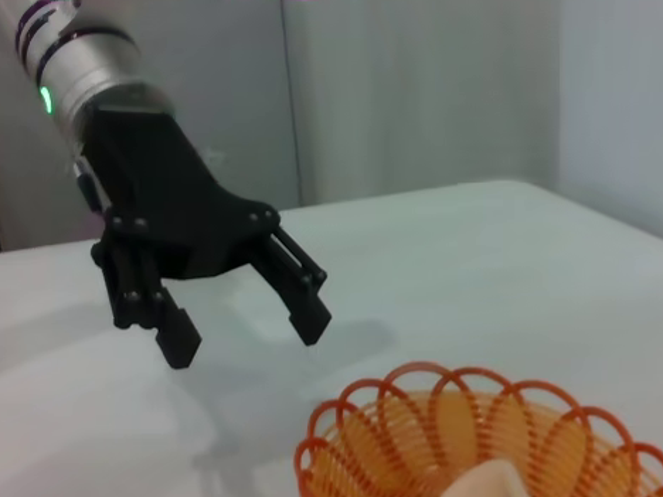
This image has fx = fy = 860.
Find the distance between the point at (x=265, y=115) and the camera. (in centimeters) 184.0 centimeters
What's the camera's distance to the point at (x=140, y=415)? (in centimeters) 49.5 centimeters
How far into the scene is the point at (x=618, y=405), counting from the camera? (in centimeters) 47.4 centimeters
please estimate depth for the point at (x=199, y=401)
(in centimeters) 50.7 centimeters
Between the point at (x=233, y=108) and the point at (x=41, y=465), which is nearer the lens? The point at (x=41, y=465)
